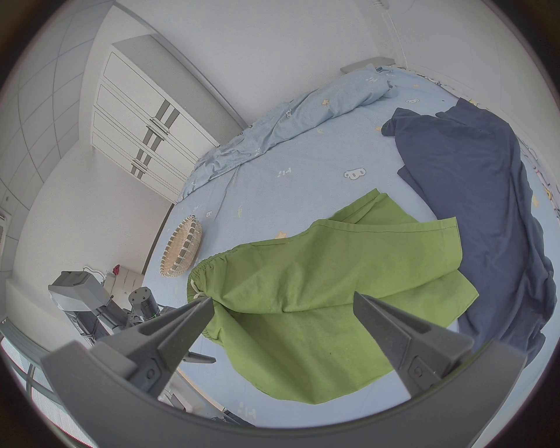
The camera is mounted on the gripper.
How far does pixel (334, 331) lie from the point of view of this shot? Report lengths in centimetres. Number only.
19.1
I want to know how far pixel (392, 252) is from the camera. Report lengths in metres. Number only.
0.186
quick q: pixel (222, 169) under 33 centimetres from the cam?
No
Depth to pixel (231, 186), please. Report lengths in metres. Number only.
0.659
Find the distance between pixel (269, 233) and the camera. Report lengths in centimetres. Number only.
38.2
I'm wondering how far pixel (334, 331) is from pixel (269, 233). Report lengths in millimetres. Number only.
260
